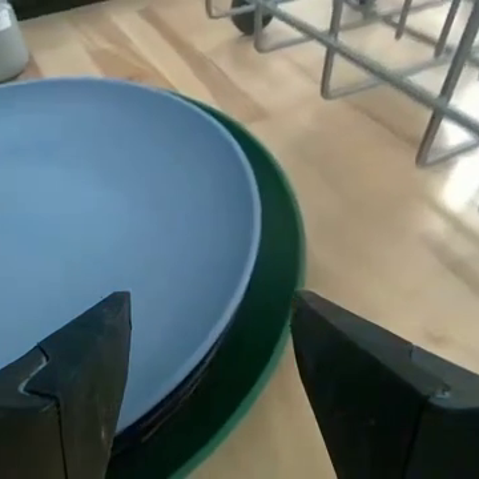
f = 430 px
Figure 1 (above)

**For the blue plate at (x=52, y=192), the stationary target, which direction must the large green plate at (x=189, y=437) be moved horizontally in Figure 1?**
Left

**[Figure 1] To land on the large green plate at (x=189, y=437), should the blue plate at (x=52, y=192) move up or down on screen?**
Down

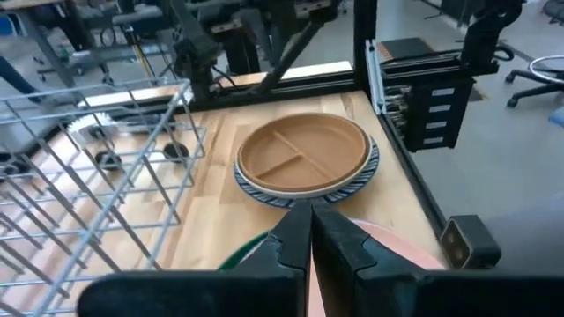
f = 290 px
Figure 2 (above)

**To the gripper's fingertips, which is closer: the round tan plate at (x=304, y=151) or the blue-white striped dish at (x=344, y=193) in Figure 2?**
The blue-white striped dish

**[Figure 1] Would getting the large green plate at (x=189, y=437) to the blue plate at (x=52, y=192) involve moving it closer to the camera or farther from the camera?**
Farther

